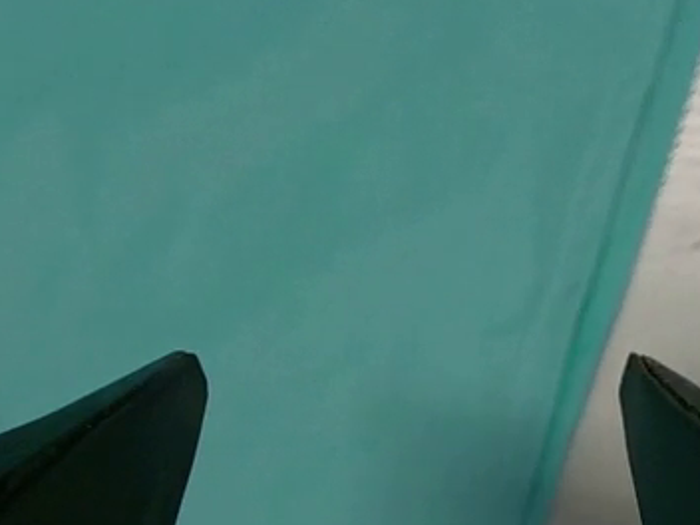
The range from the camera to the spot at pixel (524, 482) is 0.234 m.
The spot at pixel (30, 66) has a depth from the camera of 0.331 m.
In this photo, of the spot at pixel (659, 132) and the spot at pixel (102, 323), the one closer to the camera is the spot at pixel (659, 132).
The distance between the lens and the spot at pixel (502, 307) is 0.238 m.
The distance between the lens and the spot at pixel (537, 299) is 0.232 m.
